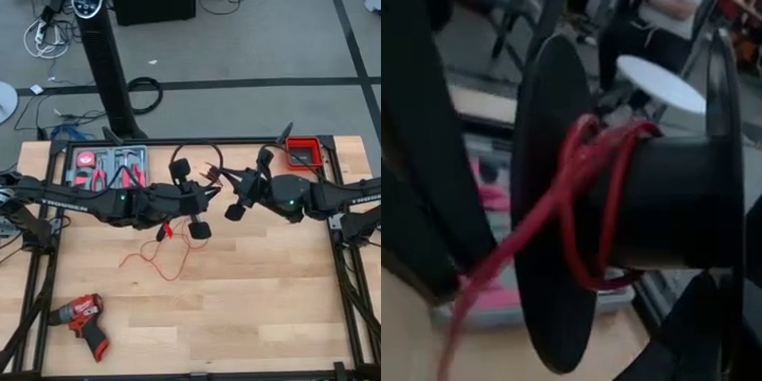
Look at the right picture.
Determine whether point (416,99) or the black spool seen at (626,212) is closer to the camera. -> point (416,99)
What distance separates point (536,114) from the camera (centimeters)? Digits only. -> 11.3
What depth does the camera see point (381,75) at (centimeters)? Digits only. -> 8.6
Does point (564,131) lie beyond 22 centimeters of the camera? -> Nope.
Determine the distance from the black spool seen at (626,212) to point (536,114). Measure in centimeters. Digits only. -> 2.9
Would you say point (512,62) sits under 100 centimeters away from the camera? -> Nope.
